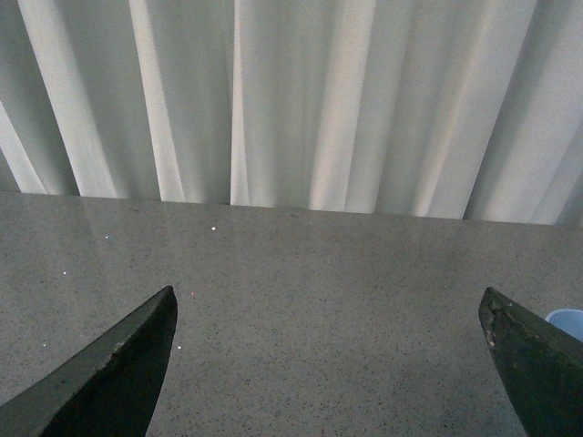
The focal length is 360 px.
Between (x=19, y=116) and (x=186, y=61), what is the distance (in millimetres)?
312

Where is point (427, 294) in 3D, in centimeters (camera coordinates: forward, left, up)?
(49.9, -18.8, -9.7)

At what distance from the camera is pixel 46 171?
0.682m

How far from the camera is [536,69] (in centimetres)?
53.2

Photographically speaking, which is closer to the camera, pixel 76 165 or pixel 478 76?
pixel 478 76

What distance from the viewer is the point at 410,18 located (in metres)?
0.505

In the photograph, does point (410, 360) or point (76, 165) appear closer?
point (410, 360)

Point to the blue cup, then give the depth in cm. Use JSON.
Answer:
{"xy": [567, 320], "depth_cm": 34.2}

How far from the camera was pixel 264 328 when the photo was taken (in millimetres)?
440

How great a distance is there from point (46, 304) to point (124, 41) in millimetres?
400

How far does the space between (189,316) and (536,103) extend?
0.594 metres

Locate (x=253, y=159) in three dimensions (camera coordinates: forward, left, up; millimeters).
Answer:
(628, 65, 110)

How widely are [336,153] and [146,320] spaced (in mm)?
565

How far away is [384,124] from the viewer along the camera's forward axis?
589 millimetres

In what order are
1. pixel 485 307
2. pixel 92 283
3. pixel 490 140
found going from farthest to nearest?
pixel 490 140 > pixel 92 283 > pixel 485 307

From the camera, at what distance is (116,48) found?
22.22 inches

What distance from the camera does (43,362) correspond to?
386 millimetres

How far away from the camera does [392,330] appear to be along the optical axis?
1.445ft
